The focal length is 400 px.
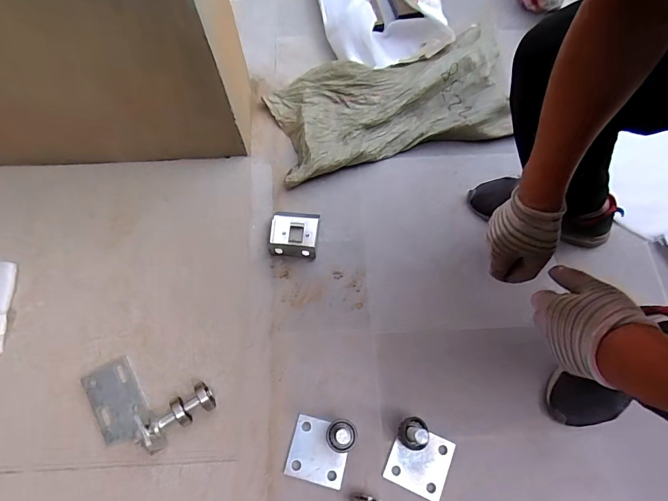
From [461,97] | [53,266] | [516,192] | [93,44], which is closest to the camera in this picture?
[516,192]

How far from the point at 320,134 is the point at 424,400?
23.61 inches

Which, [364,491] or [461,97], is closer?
[364,491]

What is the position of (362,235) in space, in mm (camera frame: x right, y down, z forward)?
(59, -31, 847)

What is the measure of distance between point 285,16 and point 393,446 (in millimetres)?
1089

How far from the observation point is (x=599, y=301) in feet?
1.310

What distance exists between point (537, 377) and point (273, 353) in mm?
486

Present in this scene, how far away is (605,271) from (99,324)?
1021 millimetres

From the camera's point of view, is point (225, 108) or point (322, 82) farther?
point (322, 82)

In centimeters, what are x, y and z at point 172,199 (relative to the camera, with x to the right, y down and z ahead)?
(-33.4, -10.6, 83.6)

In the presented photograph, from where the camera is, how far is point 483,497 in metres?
0.667

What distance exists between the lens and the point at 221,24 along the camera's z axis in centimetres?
78.7

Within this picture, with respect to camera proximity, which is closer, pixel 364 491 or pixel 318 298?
pixel 364 491

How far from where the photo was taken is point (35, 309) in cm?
74.0

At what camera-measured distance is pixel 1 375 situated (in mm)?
704

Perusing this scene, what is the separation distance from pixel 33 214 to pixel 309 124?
0.600m

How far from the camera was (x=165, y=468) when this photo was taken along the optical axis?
658 millimetres

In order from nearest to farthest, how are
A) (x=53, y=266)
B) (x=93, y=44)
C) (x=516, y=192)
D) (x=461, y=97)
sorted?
1. (x=516, y=192)
2. (x=93, y=44)
3. (x=53, y=266)
4. (x=461, y=97)

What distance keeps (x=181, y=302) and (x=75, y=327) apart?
187 millimetres

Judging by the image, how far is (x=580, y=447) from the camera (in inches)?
27.10

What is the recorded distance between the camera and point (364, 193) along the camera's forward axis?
0.885 metres

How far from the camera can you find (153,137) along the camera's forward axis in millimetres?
795

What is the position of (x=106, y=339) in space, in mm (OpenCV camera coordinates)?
(-414, 161, 733)
